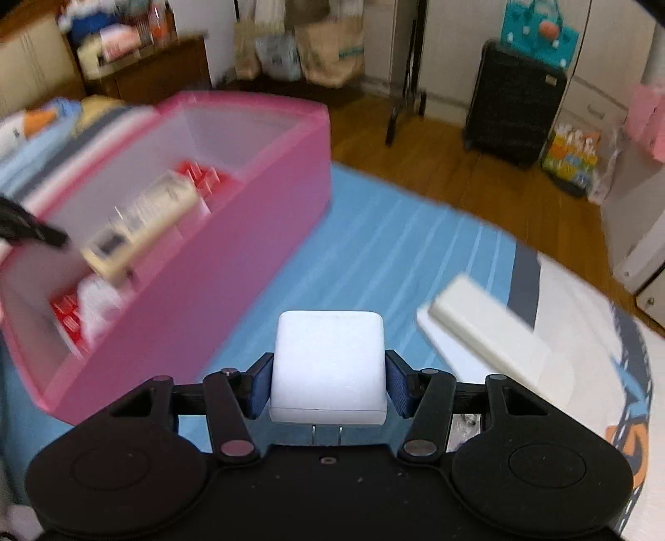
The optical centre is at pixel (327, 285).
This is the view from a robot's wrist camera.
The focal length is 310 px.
**Question:** Provide the 3D position vector of the white charger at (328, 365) in the camera's frame, axes x right, y up, z backward, in cm.
**Answer:** 0.1, -3.0, -12.4

**Question:** Using the camera axes x right, y up, z backward, what are the x, y, z coordinates of the cream remote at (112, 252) in cm?
**Answer:** -19.0, 3.4, -22.5

